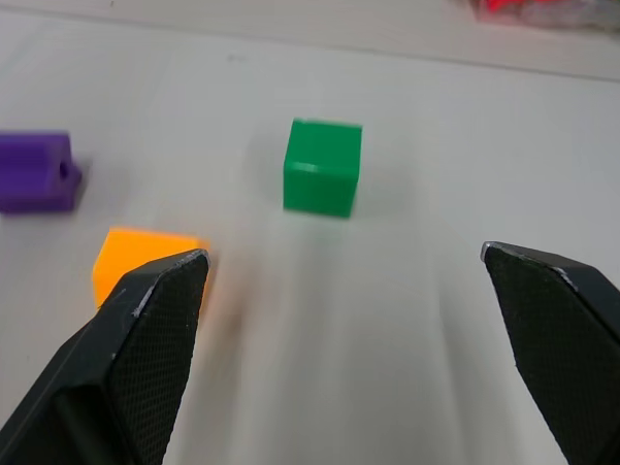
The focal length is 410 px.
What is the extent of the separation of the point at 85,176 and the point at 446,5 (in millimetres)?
258

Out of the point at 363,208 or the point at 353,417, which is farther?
the point at 363,208

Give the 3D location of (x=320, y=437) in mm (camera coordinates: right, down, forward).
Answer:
(3, 61, 119)

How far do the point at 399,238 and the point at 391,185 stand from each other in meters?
0.028

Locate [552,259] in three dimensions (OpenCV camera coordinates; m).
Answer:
(0.048, 0.005, 0.079)

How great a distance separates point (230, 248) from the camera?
15.4cm

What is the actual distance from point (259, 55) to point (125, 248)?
15.2 centimetres

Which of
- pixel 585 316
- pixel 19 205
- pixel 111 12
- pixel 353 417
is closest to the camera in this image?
pixel 585 316

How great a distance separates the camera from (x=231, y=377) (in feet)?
0.416

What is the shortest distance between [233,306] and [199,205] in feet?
0.153

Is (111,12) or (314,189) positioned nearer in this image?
(314,189)

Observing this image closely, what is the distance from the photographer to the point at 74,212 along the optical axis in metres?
0.157

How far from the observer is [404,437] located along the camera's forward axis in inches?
4.75

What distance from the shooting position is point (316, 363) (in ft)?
0.434

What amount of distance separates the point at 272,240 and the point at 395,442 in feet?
0.267

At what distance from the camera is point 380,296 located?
0.485 feet

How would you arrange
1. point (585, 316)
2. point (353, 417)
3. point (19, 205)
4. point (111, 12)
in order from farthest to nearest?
point (111, 12) > point (19, 205) > point (353, 417) > point (585, 316)

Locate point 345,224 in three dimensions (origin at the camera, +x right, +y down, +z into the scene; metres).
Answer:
(0.014, -0.003, 0.166)

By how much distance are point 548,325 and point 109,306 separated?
79 millimetres

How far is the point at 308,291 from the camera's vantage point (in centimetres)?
14.7

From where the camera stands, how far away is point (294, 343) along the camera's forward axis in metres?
0.135

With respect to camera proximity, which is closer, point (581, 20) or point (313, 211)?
point (313, 211)

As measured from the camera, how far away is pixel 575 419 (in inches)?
2.74
